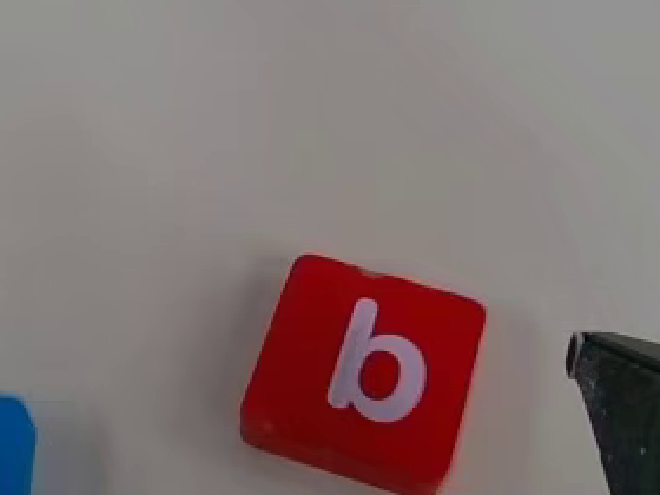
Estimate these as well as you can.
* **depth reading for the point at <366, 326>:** 14.7 cm
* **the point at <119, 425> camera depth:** 14.9 cm
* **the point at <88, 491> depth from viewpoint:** 14.2 cm
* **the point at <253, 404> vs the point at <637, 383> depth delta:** 4.4 cm
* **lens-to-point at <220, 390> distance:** 15.3 cm
